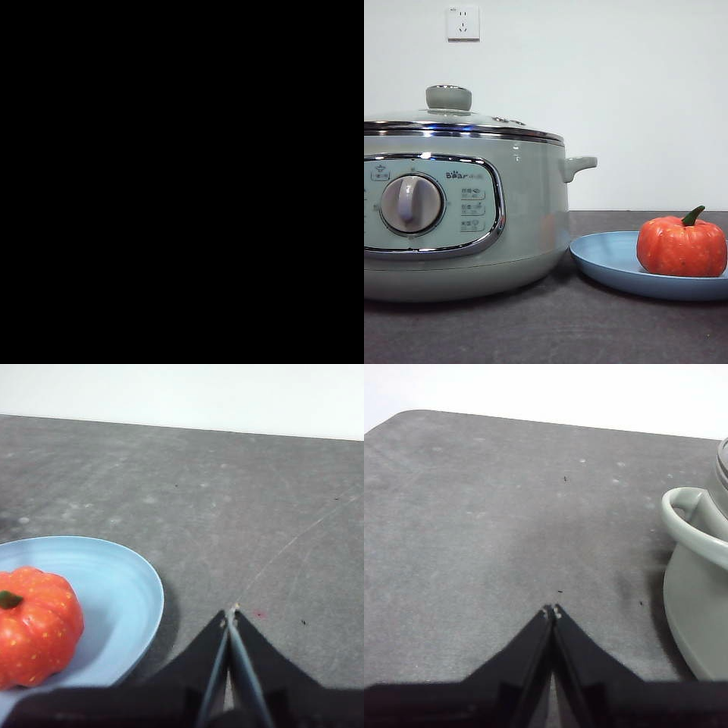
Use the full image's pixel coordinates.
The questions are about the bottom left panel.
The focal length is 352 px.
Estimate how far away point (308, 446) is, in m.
0.670
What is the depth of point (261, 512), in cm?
44.4
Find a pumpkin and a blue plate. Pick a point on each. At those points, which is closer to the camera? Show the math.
Pumpkin: pixel (24, 626), depth ≈ 20.3 cm
Blue plate: pixel (133, 590), depth ≈ 30.3 cm
Compare the depths: 20.3 < 30.3
Closer to the camera: pumpkin
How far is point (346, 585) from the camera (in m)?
0.331
